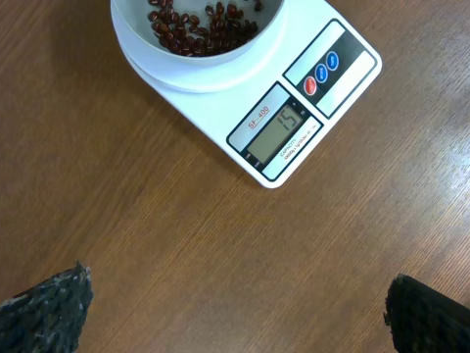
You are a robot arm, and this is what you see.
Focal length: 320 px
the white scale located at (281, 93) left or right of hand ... Right
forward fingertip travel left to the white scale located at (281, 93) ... 0.204 metres
